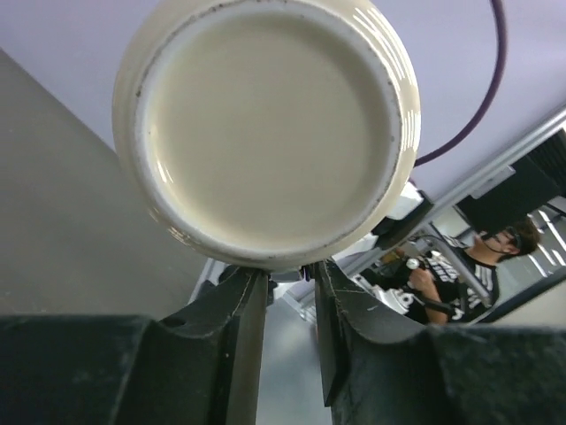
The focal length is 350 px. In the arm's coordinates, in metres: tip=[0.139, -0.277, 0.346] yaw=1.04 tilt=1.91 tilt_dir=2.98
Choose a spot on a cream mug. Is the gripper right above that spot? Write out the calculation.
Cream mug: pixel (266, 115)
Spot straight below the gripper: below the picture
Offset right in the picture ≈ -0.049 m
Offset up in the picture ≈ -0.037 m, ignoring height (the point only appears above the landing spot because of the viewpoint)
Picture right, in the arm's axes = (cos(yaw), sin(yaw)) = (cos(1.04), sin(1.04)) = (0.506, 0.862)
Picture up, in the arm's axes = (-sin(yaw), cos(yaw)) = (-0.862, 0.506)
Move = offset right · picture right + offset up · picture up = -0.049 · (0.506, 0.862) + (-0.037) · (-0.862, 0.506) = (0.007, -0.061) m
New position = tip + move = (0.139, -0.277) + (0.007, -0.061) = (0.146, -0.338) m
Length of the move = √(0.007² + (-0.061)²) = 0.061 m
Lined up (within 0.02 m)? 0.061 ≥ 0.02, so no
